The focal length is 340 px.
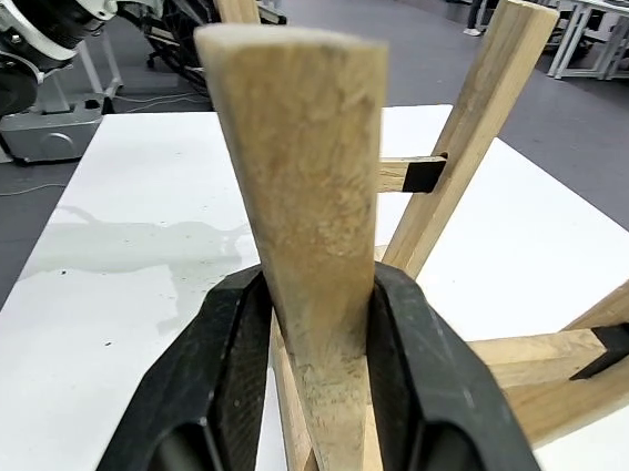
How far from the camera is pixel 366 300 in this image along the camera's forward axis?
7.7 centimetres

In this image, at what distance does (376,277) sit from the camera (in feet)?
0.257

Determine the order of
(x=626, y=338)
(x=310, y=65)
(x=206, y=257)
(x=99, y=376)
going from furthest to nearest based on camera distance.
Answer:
(x=206, y=257)
(x=99, y=376)
(x=626, y=338)
(x=310, y=65)

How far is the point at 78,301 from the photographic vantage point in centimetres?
30.9

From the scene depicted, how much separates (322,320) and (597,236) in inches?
17.01

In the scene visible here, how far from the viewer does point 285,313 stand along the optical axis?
76mm

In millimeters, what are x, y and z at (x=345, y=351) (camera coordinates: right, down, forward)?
(8, 30, 85)

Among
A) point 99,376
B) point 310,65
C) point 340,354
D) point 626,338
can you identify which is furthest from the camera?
point 99,376

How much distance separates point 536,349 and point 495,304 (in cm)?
21.0

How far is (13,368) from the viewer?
26.1 centimetres

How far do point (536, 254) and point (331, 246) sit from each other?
1.197 ft

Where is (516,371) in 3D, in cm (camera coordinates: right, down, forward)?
(7.0, 4.7, 11.4)

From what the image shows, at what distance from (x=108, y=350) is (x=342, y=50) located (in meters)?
0.305

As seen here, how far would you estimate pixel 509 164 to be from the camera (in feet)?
1.602

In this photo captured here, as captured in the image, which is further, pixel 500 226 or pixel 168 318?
pixel 500 226

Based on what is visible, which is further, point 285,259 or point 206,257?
point 206,257

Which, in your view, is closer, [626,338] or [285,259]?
[285,259]

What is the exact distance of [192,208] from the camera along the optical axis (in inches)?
16.33

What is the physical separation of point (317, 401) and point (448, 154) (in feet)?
0.455

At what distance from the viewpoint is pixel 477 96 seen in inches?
6.17

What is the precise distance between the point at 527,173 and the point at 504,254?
0.190 metres

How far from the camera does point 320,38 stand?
0.167 ft

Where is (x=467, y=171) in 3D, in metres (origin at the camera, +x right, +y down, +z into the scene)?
(0.079, -0.033, 0.174)
